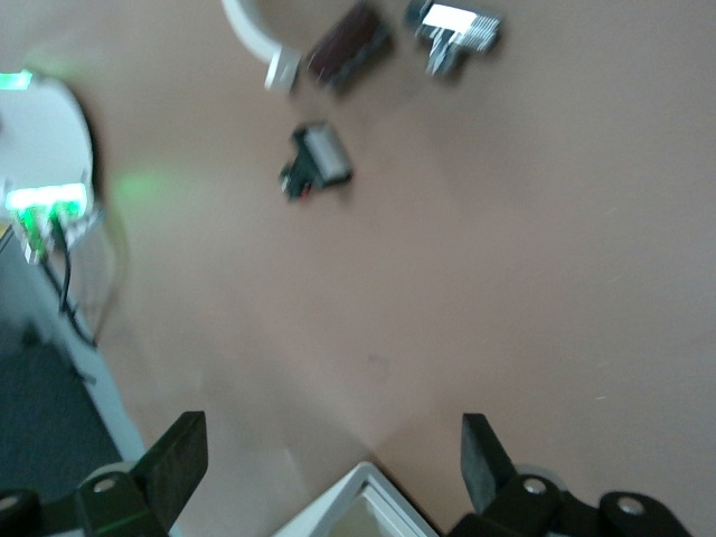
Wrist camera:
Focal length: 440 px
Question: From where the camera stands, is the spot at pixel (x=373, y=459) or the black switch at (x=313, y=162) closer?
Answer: The black switch at (x=313, y=162).

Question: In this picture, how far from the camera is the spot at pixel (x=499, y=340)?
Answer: 32.3 centimeters.

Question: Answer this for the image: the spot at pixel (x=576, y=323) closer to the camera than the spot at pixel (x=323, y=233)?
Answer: Yes.

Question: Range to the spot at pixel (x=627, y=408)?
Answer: 28.8 centimeters.

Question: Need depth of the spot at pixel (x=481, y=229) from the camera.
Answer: 30.7 centimeters.

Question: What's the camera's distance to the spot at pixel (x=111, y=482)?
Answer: 10.4 centimeters.

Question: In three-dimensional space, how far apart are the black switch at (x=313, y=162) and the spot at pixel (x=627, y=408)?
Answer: 27.9 centimeters.

